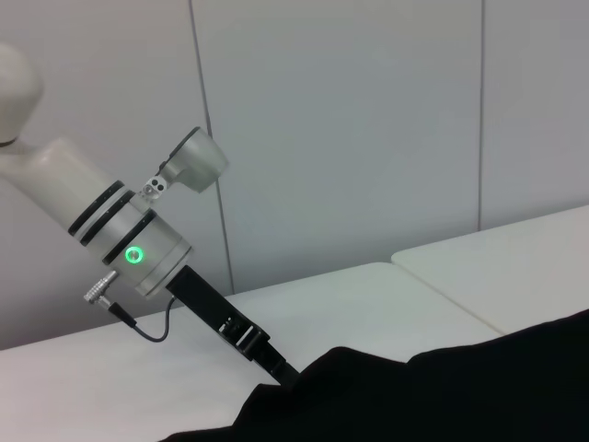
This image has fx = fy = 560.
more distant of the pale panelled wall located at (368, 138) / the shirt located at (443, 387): pale panelled wall
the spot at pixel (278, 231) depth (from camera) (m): 0.805
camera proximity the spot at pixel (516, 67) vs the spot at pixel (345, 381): spot at pixel (345, 381)
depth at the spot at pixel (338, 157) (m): 0.791
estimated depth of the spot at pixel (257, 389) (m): 0.515
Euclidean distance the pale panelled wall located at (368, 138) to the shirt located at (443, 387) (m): 0.401
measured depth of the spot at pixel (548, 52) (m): 0.821
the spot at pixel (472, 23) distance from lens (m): 0.777
